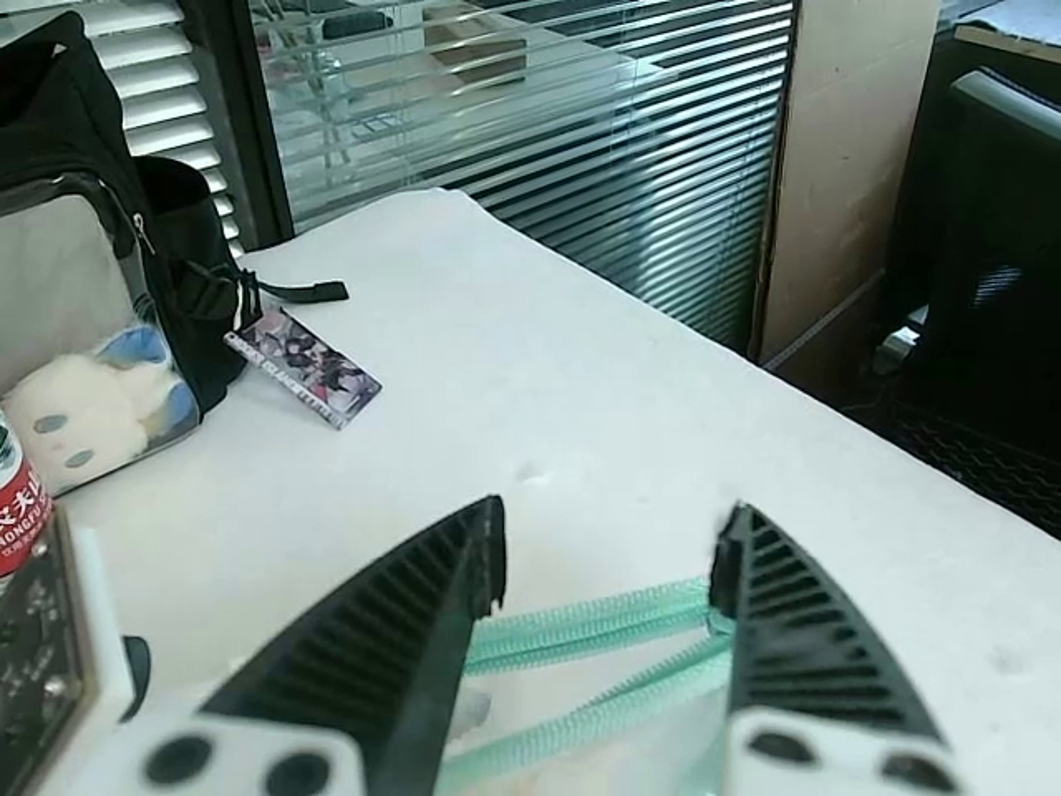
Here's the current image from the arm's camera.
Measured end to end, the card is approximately 9.6cm.
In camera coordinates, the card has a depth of 51.8cm.
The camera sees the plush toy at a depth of 42.2cm.
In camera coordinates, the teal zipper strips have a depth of 16.1cm.
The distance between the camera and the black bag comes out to 45.7cm.
